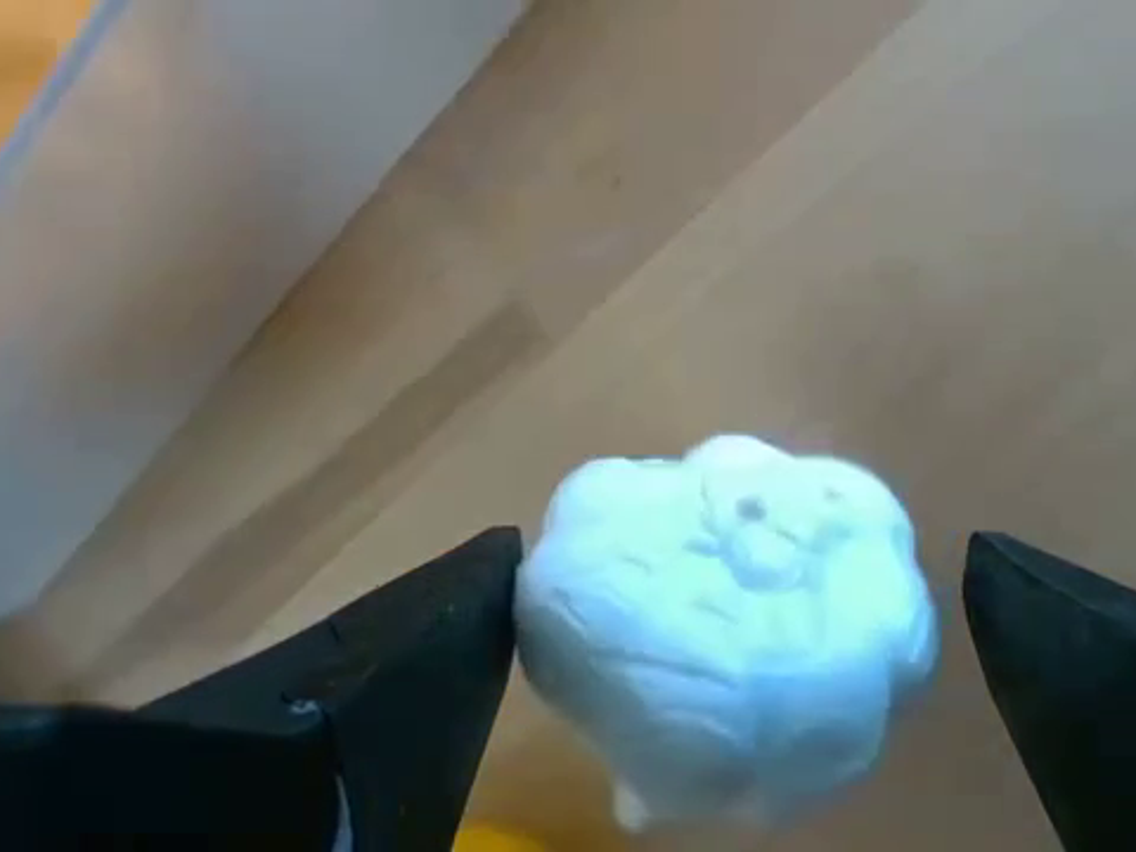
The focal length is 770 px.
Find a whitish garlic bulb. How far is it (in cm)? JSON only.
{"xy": [727, 616], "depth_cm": 8.9}
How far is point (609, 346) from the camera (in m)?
0.140
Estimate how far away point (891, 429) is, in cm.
13.1
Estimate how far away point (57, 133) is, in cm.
9.5
